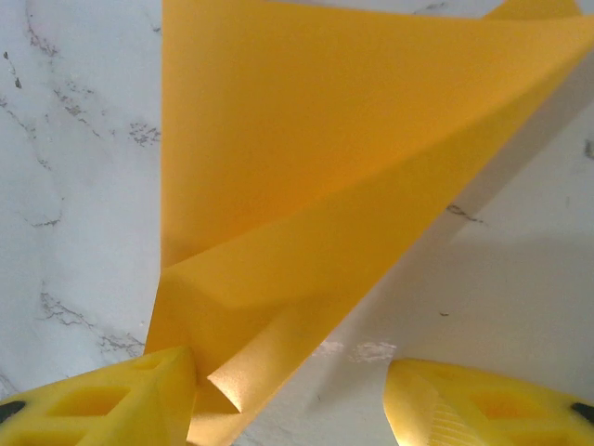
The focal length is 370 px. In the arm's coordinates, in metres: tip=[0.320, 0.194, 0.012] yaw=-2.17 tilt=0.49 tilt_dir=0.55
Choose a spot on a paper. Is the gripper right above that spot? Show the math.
Paper: at (325, 129)
Where the gripper would land: (299, 367)
Offset right in the image ≈ 0.006 m
Offset up in the image ≈ 0.059 m
Image right, in the arm's axes = (cos(yaw), sin(yaw)) = (cos(-2.17), sin(-2.17)) = (-0.564, -0.826)
Image up, in the arm's axes = (-sin(yaw), cos(yaw)) = (0.826, -0.564)
Move = offset right · image right + offset up · image up = 0.006 · (-0.564, -0.826) + 0.059 · (0.826, -0.564) = (0.045, -0.038) m
Target = tip + move = (0.320, 0.194) + (0.045, -0.038) = (0.365, 0.156) m
Length of the move = √(0.045² + (-0.038)²) = 0.059 m
Lined up (within 0.02 m)? 0.059 ≥ 0.02, so no
